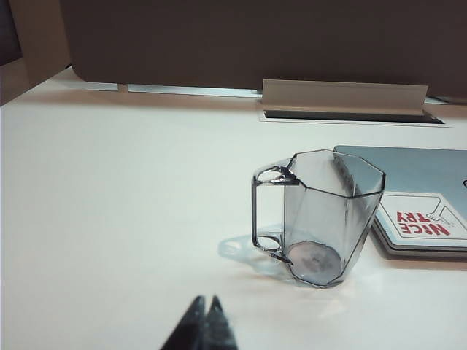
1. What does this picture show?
A clear, faceted mug stands on a white tabletop beside a closed blue-grey item with a sticker on it, with a dark panel behind.
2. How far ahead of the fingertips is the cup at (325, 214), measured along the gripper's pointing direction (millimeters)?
146 millimetres
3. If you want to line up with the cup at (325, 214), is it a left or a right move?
right
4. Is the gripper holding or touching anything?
No, it doesn't appear to be holding or touching anything.
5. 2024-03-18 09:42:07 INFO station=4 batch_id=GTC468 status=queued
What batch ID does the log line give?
GTC468
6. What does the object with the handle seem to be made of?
It seems to be made of clear glass or transparent plastic.
